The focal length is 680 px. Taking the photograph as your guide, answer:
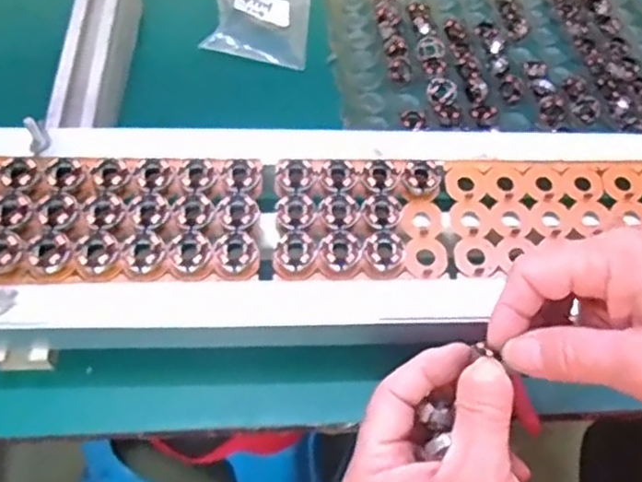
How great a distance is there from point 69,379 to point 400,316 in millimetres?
198

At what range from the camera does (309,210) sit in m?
0.402

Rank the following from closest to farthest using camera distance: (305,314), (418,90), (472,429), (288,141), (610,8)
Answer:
(472,429)
(305,314)
(288,141)
(418,90)
(610,8)

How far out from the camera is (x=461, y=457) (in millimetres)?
289

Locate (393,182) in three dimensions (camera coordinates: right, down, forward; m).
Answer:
(0.045, -0.036, 0.413)

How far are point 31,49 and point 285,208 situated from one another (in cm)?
34.4

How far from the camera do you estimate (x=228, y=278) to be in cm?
38.9

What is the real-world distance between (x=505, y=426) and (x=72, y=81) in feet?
1.255

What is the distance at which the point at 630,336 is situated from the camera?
0.894 feet

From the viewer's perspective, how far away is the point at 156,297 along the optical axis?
1.270 ft

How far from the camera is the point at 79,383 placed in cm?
41.5

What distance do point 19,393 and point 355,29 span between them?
0.398 m

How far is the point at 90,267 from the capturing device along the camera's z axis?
15.18 inches

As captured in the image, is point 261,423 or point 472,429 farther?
point 261,423

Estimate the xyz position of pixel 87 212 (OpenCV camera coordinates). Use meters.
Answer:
(-0.132, -0.017, 0.398)

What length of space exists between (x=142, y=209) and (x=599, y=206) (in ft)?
0.912

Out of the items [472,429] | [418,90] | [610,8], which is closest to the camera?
[472,429]

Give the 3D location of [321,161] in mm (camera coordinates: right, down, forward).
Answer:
(1, -49, 419)

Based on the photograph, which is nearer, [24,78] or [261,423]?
[261,423]

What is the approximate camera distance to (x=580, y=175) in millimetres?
432

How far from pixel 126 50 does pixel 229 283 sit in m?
0.258

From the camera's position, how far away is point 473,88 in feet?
1.825
